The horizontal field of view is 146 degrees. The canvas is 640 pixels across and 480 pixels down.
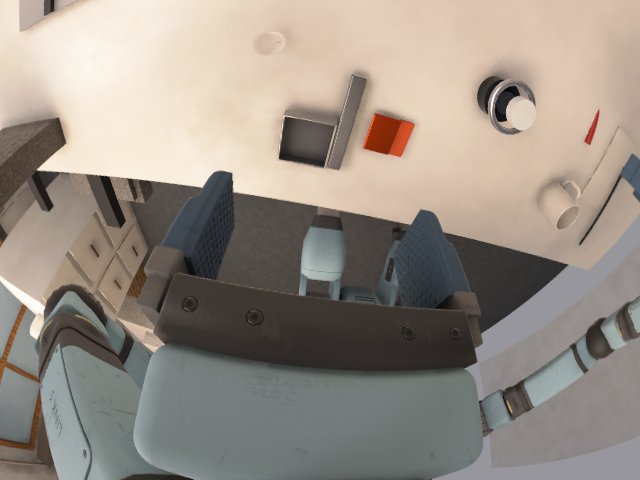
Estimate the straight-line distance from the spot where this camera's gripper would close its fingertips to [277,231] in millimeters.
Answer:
1569

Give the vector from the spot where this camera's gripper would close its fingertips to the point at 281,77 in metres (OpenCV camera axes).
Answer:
(-0.064, -0.251, 0.215)

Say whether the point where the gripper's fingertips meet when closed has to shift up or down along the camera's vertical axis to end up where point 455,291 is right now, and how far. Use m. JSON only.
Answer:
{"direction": "down", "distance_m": 0.032}

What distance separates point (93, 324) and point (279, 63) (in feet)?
1.40

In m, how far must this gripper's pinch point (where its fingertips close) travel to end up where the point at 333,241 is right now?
0.63

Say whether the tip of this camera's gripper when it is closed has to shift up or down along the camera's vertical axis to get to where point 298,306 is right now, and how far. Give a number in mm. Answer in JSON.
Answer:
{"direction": "down", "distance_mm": 30}

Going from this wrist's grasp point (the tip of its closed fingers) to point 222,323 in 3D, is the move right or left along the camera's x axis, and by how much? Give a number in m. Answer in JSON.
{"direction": "left", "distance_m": 0.026}

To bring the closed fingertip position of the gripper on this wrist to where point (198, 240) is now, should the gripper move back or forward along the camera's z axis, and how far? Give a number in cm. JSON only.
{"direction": "back", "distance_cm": 4.9}

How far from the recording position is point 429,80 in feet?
1.09

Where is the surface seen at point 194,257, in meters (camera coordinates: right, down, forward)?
(-0.043, 0.006, 0.079)

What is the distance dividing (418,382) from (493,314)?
355.8 centimetres

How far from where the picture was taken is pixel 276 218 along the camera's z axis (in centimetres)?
158.6

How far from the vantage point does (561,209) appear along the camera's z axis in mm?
392

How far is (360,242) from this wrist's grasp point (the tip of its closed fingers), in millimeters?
1617

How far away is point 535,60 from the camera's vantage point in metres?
0.25

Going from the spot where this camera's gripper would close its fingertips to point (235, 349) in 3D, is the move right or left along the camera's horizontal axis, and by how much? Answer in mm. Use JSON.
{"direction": "left", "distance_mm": 22}

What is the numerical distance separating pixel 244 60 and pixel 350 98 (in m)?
0.18

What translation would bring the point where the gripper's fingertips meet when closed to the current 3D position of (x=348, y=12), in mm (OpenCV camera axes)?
(40, -323, 132)

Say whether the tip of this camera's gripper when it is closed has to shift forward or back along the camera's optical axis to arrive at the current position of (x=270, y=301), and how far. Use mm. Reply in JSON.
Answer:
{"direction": "back", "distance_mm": 66}

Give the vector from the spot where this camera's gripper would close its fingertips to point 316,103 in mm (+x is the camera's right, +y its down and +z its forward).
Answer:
(-8, -217, 249)
